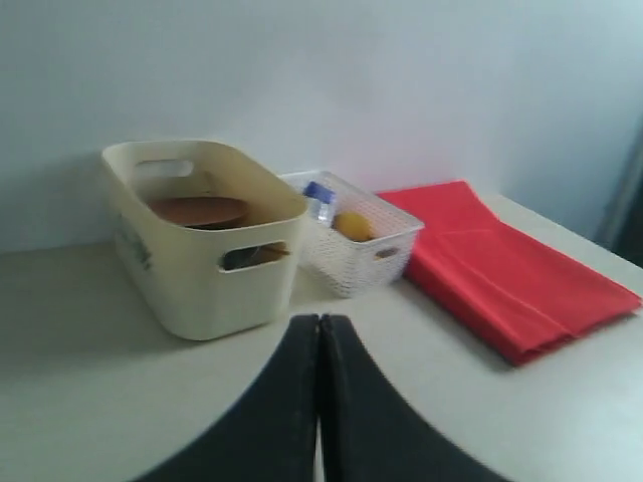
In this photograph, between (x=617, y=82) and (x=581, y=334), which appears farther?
(x=617, y=82)

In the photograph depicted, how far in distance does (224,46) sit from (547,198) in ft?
3.043

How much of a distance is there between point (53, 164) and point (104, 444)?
13.20 inches

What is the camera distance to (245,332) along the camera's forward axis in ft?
1.810

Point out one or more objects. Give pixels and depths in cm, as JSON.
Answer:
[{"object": "cream bin", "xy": [196, 262], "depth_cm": 46.7}]

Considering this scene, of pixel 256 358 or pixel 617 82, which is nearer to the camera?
pixel 256 358

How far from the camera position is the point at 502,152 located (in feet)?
3.414

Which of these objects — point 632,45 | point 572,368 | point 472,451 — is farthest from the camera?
point 632,45

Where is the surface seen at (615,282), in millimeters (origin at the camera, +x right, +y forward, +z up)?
(459, 775, -99)

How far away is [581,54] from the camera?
1010 millimetres

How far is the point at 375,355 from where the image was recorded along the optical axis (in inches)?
21.72

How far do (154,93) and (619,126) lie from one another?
1127 millimetres

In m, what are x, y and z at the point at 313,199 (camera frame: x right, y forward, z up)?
(-0.008, 0.704, 0.028)

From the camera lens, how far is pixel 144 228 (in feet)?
1.631

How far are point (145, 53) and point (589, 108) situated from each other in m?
0.976

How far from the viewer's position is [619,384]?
23.04 inches

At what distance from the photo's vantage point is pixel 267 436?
0.068 metres

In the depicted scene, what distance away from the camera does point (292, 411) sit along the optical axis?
75 millimetres
